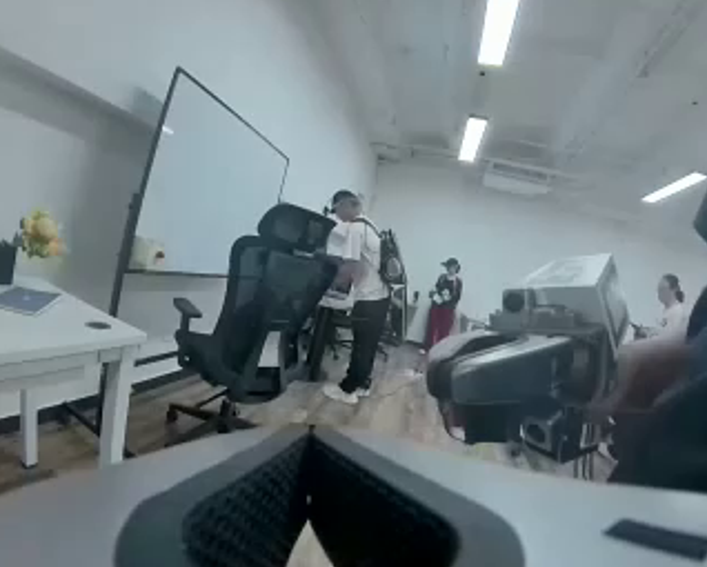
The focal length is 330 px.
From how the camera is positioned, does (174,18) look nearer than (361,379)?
Yes

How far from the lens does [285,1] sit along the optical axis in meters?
1.953

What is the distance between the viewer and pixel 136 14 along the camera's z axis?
0.957 m

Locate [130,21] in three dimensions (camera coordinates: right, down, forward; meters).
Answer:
(-0.873, -1.071, 0.943)

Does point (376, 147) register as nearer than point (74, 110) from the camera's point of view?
No

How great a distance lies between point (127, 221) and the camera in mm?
1131

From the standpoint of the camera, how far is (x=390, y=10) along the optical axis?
2.442 meters

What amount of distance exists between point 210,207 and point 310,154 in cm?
174.3

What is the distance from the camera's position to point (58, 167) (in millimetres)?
989

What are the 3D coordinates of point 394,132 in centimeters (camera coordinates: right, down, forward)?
(65.3, -224.9, 475.4)

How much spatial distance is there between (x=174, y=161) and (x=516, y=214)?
204.66 inches

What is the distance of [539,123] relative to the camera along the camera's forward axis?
3861 mm

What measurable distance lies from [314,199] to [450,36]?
2.106m

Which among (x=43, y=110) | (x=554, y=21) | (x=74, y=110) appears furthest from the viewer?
(x=554, y=21)

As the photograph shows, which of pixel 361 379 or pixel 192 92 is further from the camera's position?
pixel 361 379

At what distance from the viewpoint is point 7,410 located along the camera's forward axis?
3.025 ft

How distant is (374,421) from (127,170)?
2.341 meters

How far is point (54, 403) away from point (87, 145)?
1226mm

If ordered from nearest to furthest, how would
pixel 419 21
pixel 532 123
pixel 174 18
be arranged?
pixel 174 18 → pixel 419 21 → pixel 532 123

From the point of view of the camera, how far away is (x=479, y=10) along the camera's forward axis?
2.254m

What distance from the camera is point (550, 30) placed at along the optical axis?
225.3 cm

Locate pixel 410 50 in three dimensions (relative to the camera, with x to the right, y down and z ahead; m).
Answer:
(0.638, -2.357, 2.988)

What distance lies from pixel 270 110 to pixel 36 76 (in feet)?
5.348
